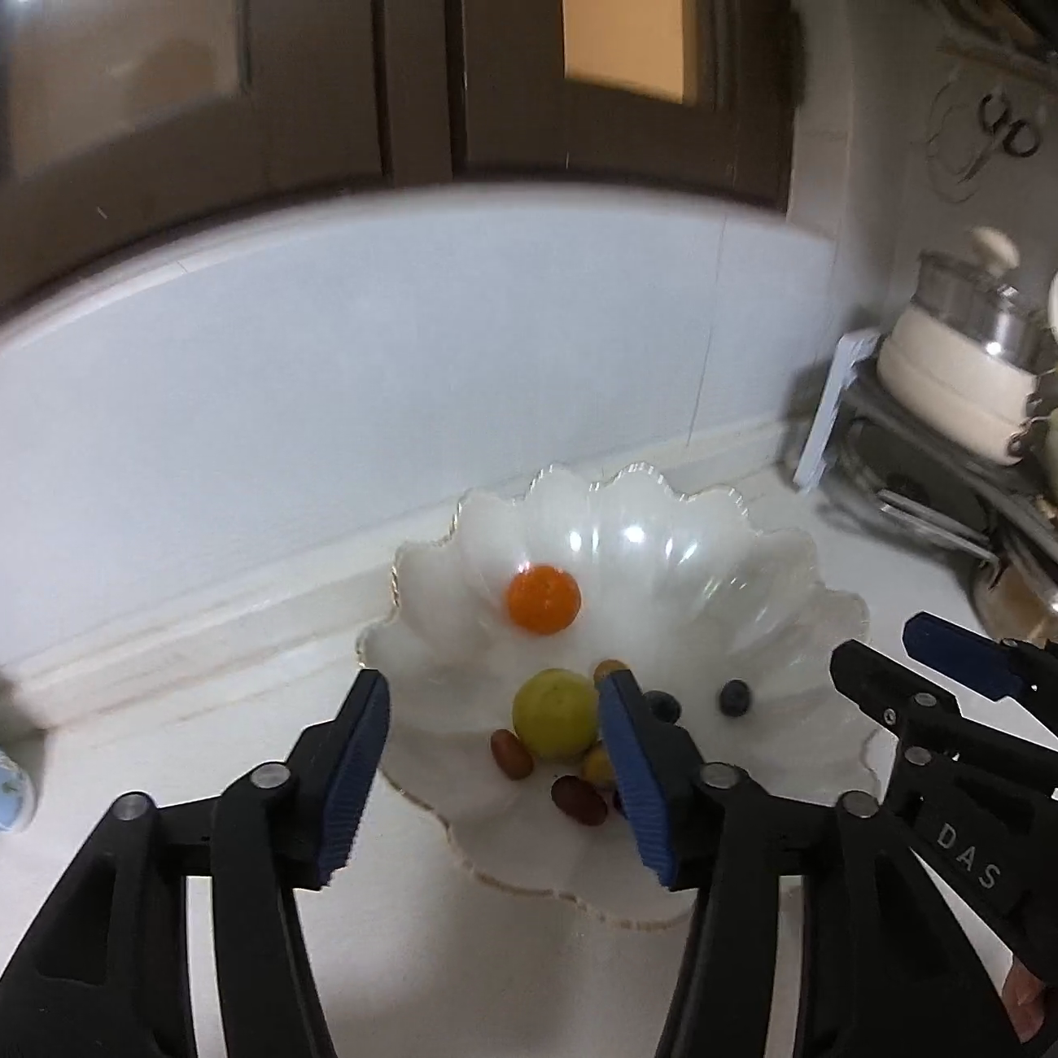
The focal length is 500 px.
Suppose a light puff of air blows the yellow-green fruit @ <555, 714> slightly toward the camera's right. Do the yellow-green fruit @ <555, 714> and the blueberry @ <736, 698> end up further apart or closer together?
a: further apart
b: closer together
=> b
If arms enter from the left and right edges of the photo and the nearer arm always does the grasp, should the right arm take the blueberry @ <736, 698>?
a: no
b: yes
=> b
